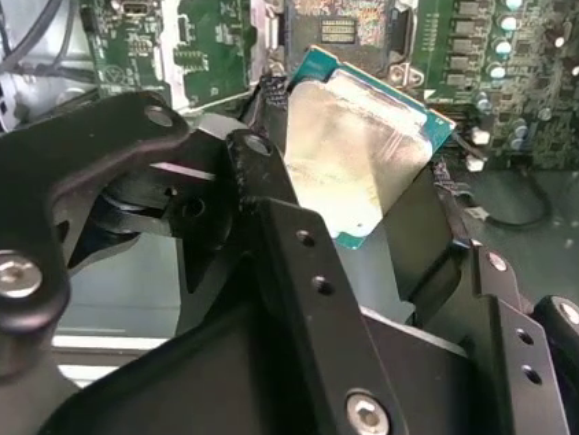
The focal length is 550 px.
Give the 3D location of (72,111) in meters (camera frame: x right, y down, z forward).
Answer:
(-0.036, -0.018, 0.092)

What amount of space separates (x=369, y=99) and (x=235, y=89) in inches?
7.84

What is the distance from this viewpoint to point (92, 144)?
0.287ft

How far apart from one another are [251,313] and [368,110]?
0.08 meters

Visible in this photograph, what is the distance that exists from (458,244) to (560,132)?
25.2cm

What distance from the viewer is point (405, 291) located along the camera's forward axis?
0.433 ft

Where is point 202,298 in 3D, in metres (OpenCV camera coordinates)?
(-0.016, 0.015, 0.101)

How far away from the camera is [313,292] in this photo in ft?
0.25

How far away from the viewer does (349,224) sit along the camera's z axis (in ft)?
0.53

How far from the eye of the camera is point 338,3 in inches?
11.14

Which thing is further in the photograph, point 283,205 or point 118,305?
point 118,305

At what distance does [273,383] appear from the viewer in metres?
0.07

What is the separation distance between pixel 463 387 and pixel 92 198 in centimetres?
6.6

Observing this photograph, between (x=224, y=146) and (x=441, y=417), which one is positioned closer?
(x=441, y=417)

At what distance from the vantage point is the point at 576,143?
12.92 inches

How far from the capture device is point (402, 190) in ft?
0.50

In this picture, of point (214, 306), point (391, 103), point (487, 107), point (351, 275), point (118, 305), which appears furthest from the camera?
point (487, 107)

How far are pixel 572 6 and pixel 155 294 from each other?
0.26m

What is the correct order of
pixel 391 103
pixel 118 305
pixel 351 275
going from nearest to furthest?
1. pixel 391 103
2. pixel 118 305
3. pixel 351 275

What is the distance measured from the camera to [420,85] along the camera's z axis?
0.32 m

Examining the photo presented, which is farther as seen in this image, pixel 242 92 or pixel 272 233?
pixel 242 92

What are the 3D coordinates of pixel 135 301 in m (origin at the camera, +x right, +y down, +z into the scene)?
(-0.072, 0.039, 0.261)

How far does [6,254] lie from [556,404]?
0.08m
